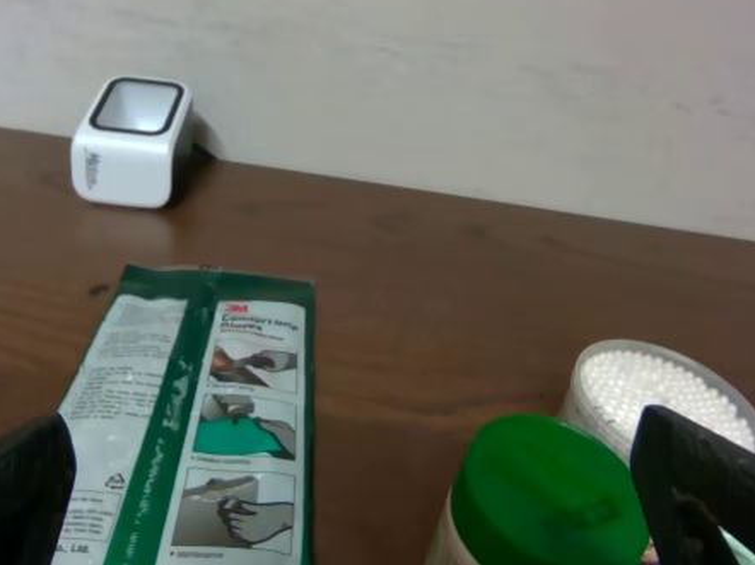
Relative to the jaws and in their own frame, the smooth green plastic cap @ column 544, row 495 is 7.0 centimeters right, 8.5 centimeters down and 6.9 centimeters forward.
